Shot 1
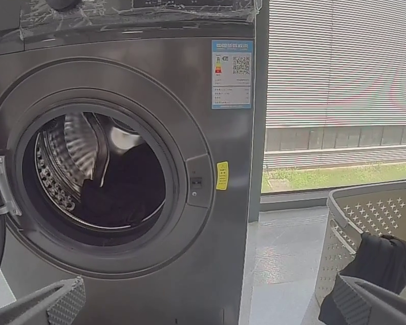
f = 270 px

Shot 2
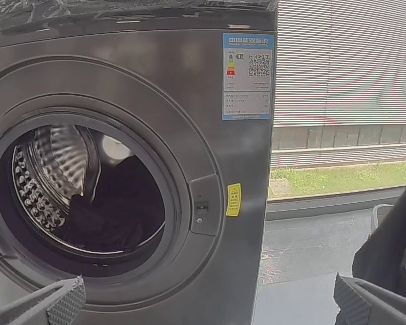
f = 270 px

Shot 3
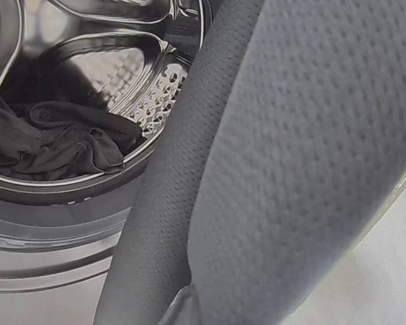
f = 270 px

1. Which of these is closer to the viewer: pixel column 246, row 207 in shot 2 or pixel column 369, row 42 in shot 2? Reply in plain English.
It looks like pixel column 246, row 207 in shot 2 is nearer.
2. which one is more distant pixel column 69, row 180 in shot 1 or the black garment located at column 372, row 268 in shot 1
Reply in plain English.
Pixel column 69, row 180 in shot 1 sits farther back.
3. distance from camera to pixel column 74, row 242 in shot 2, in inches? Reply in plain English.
I'd say 20.4in.
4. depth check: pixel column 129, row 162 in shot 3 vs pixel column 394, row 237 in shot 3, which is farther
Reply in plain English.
Pixel column 394, row 237 in shot 3 is farther.
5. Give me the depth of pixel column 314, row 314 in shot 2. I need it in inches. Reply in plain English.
The depth is 27.0in.
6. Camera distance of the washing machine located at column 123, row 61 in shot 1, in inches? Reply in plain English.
The depth is 15.2in.
